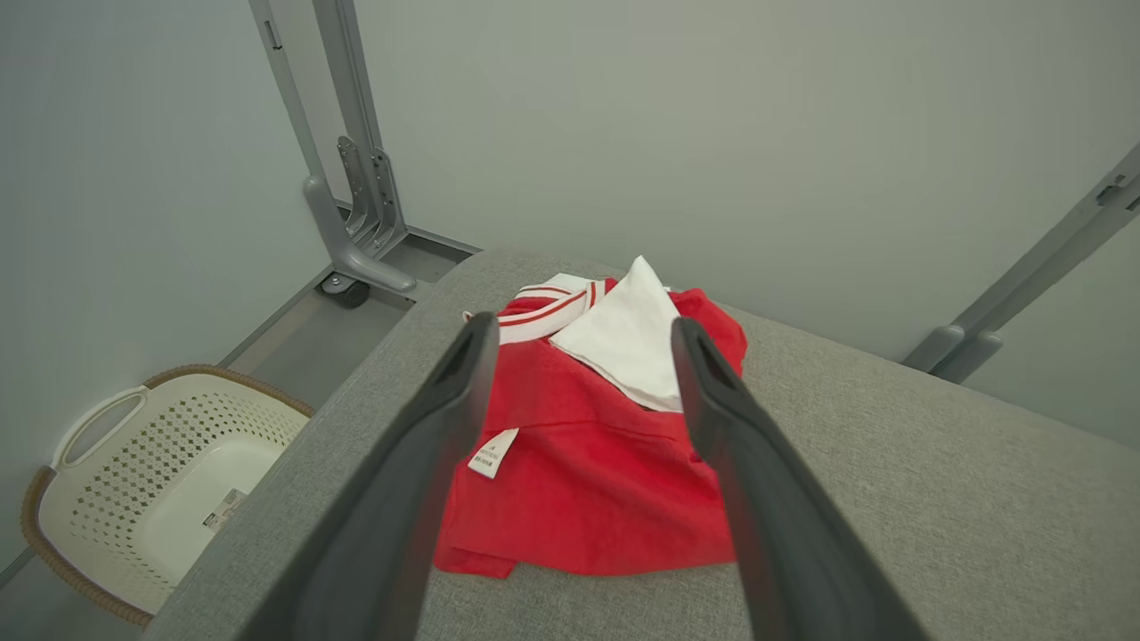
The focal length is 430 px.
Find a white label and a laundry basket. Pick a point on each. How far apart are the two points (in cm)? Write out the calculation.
White label: pixel (492, 452), depth ≈ 26.2 cm
Laundry basket: pixel (151, 481), depth ≈ 50.8 cm
Difference across the image ≈ 48.5 cm
Depth difference = 50.8 − 26.2 = 24.6 cm
Total distance = √(difference across the image² + depth difference²) = √(48.5² + 24.6²) = 54.4 cm
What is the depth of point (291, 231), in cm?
62.5
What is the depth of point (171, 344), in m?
0.512
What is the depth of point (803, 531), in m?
0.062
